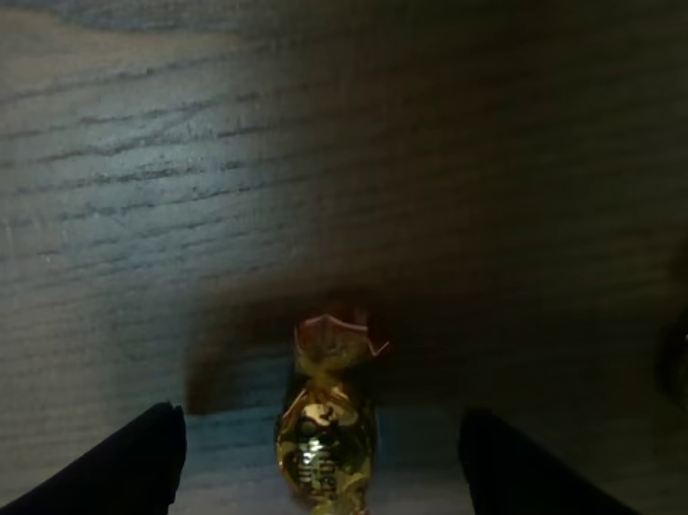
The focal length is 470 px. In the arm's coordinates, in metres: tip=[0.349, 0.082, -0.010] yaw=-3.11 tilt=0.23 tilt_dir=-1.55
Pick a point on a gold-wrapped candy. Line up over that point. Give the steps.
Gold-wrapped candy: at (328, 410)
Spot straight below the gripper: (329, 407)
Offset right in the picture: about -0.001 m
Offset up in the picture: about 0.005 m
Picture right, in the arm's axes = (cos(yaw), sin(yaw)) = (cos(-3.11), sin(-3.11)) = (-1.000, -0.032)
Picture up, in the arm's axes = (-sin(yaw), cos(yaw)) = (0.032, -1.000)
Move = offset right * picture right + offset up * picture up = -0.001 * (-1.000, -0.032) + 0.005 * (0.032, -1.000) = (0.001, -0.005) m
Target = tip + move = (0.349, 0.082) + (0.001, -0.005) = (0.350, 0.077) m
Length of the move = sqrt(0.001^2 + (-0.005)^2) = 0.005 m
Already lined up (within 0.02 m)? 0.005 < 0.02, so yes
